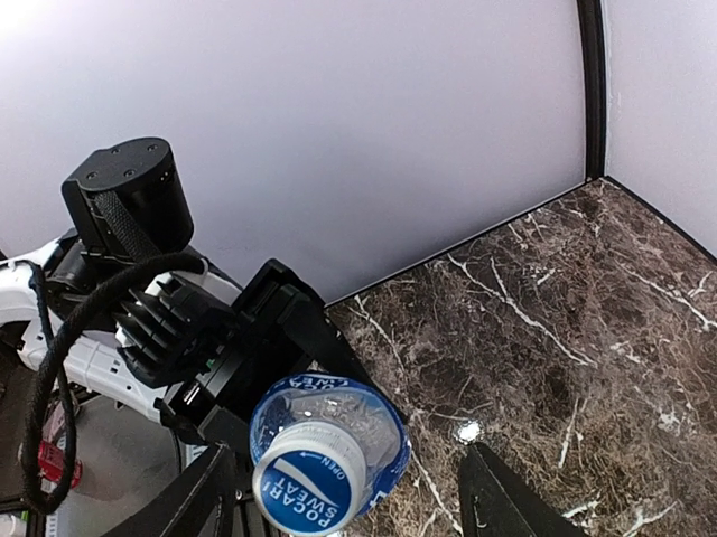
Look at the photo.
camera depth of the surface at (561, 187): 65.1 cm
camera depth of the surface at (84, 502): 46.3 cm
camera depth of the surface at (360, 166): 52.4 cm
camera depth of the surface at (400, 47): 43.5 cm
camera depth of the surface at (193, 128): 42.8 cm
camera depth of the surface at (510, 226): 59.3 cm
